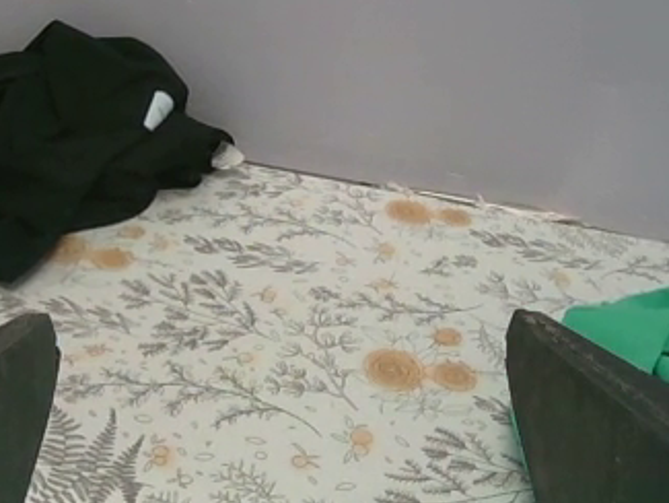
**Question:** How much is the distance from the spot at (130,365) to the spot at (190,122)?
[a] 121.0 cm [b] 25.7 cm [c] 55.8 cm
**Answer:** b

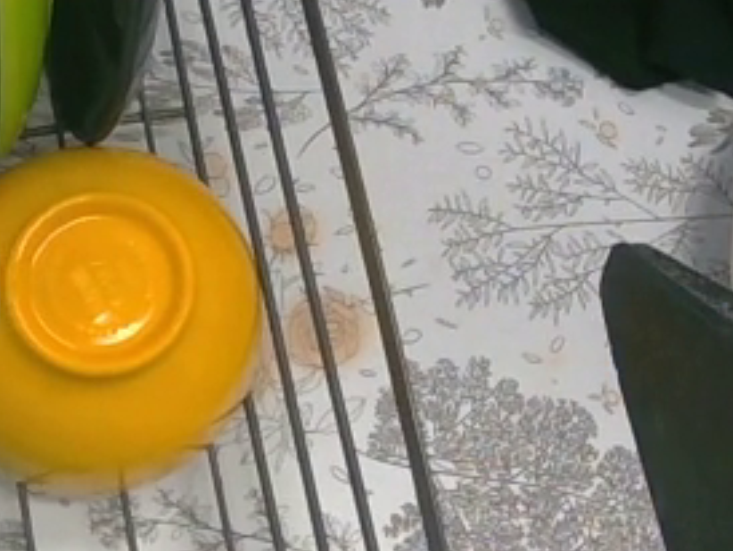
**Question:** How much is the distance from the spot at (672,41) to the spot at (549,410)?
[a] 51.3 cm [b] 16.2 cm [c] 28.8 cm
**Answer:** b

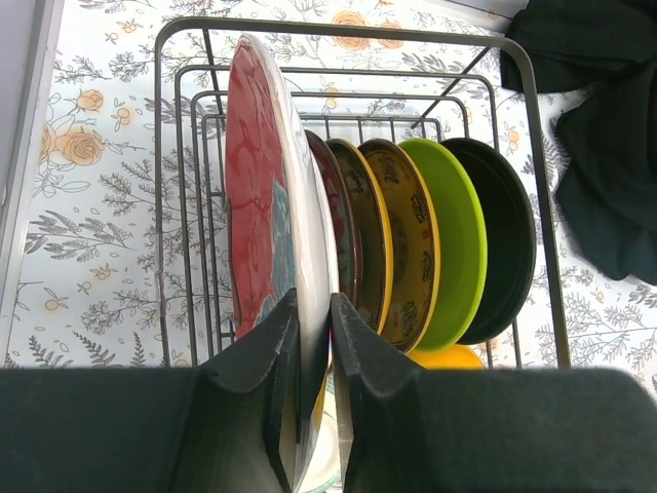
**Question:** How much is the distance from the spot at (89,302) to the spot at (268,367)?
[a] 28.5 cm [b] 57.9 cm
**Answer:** a

